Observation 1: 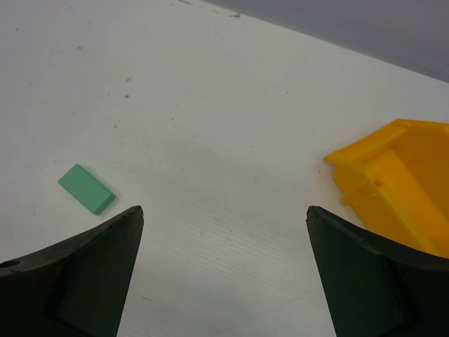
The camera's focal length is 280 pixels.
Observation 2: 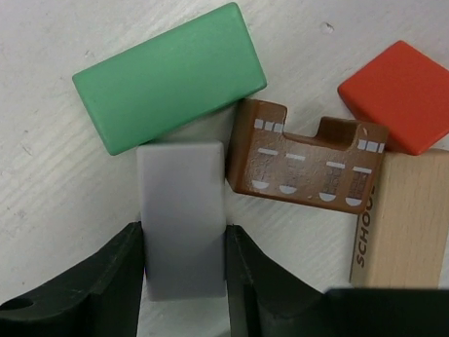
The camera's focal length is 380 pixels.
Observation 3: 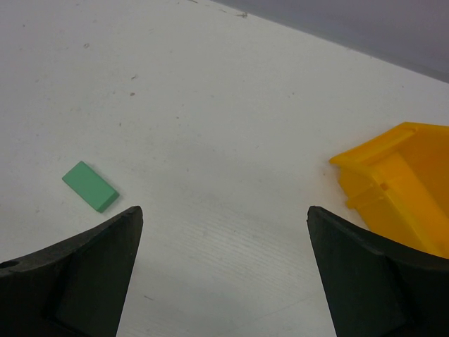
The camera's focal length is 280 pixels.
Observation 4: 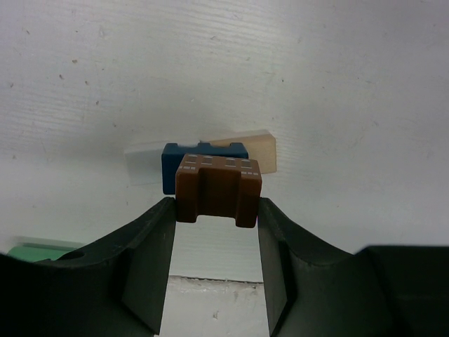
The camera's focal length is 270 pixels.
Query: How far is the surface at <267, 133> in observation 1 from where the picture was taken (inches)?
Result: 14.0 inches
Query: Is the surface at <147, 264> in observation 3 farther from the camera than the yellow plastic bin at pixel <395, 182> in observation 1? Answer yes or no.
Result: no
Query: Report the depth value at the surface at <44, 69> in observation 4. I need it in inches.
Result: 7.9 inches
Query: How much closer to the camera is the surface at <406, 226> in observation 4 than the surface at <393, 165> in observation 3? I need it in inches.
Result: 2.6 inches
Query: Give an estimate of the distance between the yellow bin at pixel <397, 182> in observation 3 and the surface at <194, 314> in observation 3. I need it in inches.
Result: 11.4 inches
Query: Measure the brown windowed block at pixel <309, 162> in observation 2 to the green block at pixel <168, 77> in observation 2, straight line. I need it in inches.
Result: 2.1 inches
